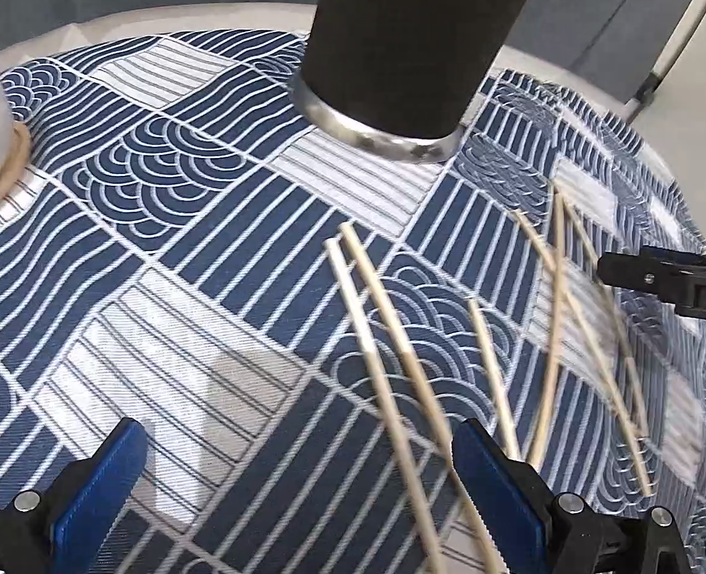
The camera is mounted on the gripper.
Work out how far the point at (310,147) is from the point at (75,425). Measure in cm. Answer in JSON.

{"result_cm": 16.9}

camera to the point at (568,99) distance pls
Measure in cm. Answer in JSON.

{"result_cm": 39.5}

Compute the depth of the point at (310,147) in camera coordinates. Measure in cm. Answer in JSON.

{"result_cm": 19.1}

The point at (339,71) vs the point at (265,270): how much deeper into the scene is the first, in cm? Answer in JSON.

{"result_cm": 3.4}

What's the camera depth reading for the point at (128,566), in cm? Answer in JSON.

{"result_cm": 7.8}

